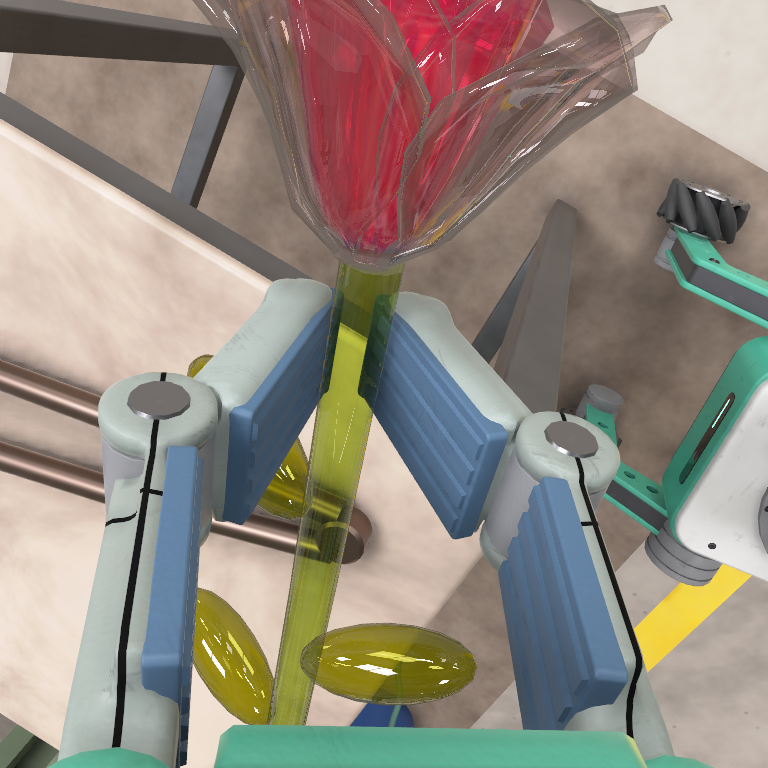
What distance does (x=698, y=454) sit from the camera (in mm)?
773

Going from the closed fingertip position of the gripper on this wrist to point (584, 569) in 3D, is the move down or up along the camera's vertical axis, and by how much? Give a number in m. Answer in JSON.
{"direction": "down", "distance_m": 0.025}

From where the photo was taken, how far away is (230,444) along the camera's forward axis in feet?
0.315

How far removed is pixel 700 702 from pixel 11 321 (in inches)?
55.46

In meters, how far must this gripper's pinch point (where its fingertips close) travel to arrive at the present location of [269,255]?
0.274

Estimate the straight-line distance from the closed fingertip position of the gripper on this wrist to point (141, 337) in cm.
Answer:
28.3

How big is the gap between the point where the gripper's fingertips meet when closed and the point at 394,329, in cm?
1.1

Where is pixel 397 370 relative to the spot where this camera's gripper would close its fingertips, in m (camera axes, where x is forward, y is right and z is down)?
(-0.006, 0.008, 0.001)

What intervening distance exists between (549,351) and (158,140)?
960mm

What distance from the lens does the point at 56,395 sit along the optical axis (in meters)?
0.388

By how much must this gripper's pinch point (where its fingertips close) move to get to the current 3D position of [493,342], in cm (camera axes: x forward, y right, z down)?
(83.9, 15.9, -5.4)

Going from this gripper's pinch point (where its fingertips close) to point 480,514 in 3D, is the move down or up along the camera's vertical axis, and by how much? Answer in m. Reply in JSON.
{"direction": "down", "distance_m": 0.024}

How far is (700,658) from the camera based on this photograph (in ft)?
4.253

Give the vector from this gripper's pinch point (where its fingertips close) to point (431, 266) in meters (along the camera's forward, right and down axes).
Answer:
(1.017, 0.084, -0.191)

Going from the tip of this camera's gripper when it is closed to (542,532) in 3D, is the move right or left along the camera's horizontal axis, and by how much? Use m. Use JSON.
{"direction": "right", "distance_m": 0.026}

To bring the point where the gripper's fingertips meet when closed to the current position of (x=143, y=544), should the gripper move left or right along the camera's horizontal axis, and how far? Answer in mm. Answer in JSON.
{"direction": "left", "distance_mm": 19}

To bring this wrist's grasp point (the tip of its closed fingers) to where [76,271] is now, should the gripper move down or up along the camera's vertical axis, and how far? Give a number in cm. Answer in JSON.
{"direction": "up", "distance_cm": 5.7}

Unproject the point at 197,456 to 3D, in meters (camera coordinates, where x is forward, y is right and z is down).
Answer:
(0.084, -0.023, 0.009)

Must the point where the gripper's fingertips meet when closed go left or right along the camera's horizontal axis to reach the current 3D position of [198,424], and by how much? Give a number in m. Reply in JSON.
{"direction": "left", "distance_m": 0.018}

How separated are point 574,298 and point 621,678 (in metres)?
1.082
